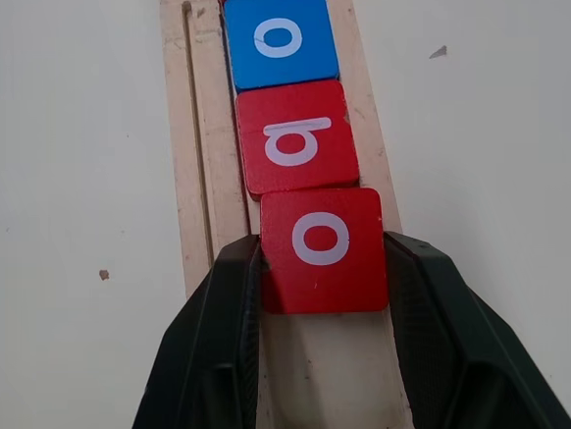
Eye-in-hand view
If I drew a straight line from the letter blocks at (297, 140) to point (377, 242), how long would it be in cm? 3 centimetres.
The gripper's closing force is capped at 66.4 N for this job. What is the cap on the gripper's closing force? 66.4 N
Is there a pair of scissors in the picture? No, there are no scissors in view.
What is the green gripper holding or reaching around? The gripper is black, not green; it's at a lettered block.
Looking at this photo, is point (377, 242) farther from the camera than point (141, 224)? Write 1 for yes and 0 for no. 0
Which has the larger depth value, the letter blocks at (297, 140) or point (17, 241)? Point (17, 241).
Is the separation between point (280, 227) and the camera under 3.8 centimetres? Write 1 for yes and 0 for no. 0
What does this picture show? A black gripper is positioned around a lettered block, with more red and blue lettered blocks lined up in a pale wooden tray on a white surface.
